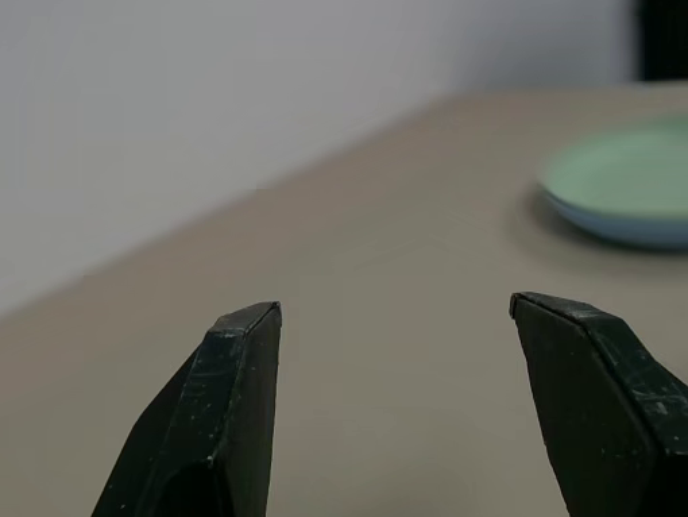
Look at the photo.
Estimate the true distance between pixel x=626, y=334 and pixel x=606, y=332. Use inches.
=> 0.1 inches
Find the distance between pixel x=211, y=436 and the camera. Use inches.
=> 2.4 inches
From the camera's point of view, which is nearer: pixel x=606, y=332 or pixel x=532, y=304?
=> pixel x=606, y=332
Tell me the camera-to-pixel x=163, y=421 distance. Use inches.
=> 2.5 inches
